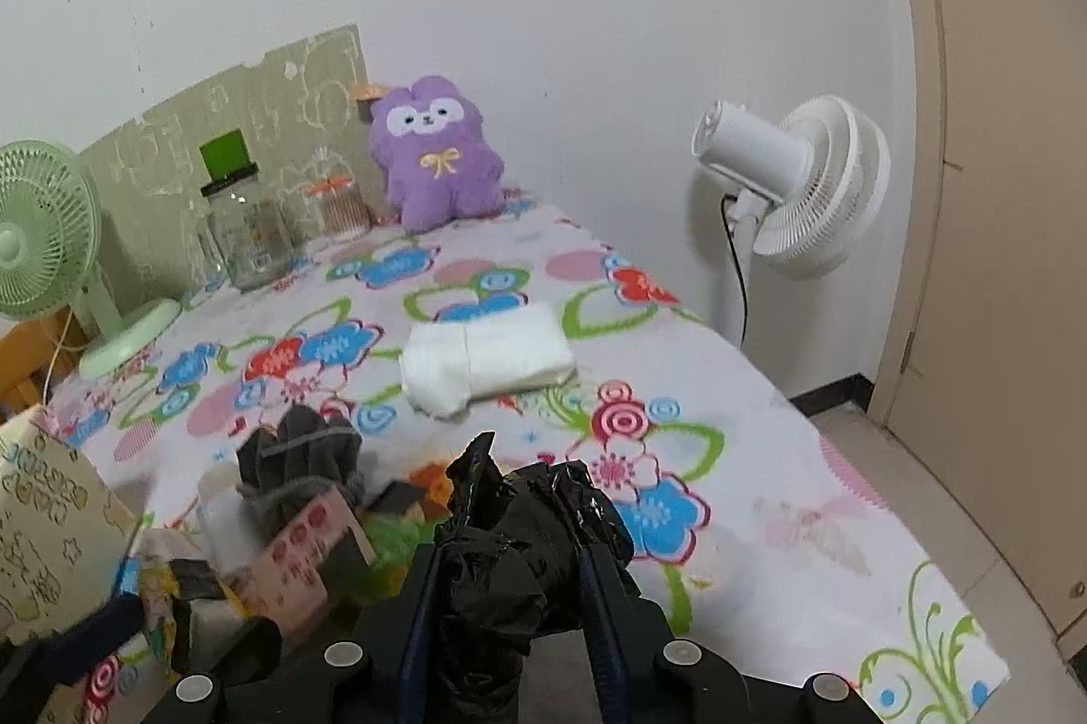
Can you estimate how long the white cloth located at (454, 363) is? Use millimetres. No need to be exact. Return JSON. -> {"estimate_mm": 86}
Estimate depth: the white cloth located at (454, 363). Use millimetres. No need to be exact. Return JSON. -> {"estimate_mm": 246}
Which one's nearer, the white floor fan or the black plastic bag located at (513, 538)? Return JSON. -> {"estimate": "black plastic bag"}
